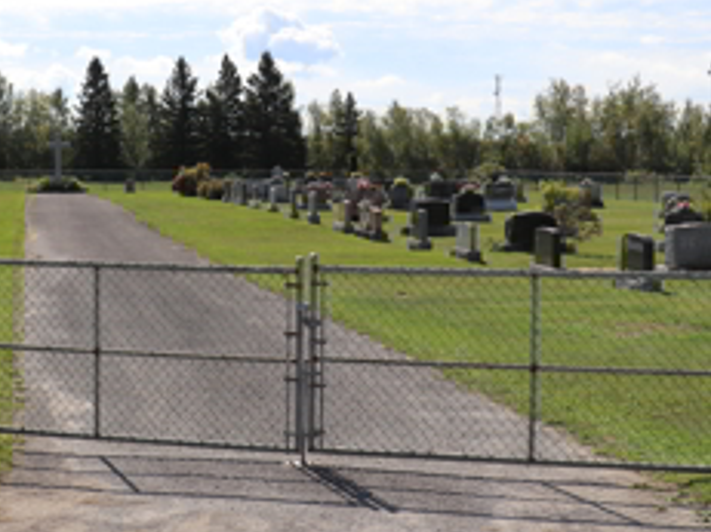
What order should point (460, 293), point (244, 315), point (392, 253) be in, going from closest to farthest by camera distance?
point (244, 315)
point (460, 293)
point (392, 253)

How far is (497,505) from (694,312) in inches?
529

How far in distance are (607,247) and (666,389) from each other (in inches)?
918

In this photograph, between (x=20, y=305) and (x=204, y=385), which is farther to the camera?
(x=20, y=305)

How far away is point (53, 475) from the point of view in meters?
11.5

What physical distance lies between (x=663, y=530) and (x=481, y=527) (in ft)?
4.22

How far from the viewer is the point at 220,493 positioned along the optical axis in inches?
431

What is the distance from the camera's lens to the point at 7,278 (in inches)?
1073

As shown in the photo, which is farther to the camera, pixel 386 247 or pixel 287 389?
pixel 386 247

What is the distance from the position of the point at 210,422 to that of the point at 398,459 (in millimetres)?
2248

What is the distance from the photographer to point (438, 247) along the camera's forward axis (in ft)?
127

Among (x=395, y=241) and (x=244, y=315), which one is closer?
(x=244, y=315)

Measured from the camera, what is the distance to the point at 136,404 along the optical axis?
46.9ft

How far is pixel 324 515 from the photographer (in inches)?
408

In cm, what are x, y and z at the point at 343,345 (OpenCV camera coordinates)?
(-19, 109, 1879)

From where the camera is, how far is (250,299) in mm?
24036

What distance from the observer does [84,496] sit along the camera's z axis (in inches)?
424

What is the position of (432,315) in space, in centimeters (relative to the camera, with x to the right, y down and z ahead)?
(124, 81, 2291)

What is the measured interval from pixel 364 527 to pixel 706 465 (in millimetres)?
3399

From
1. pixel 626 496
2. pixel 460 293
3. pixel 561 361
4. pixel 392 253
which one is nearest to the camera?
pixel 626 496

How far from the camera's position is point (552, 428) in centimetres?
1377

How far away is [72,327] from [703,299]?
39.1ft

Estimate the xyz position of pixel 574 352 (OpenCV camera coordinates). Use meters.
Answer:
(2.95, 1.17, 19.22)
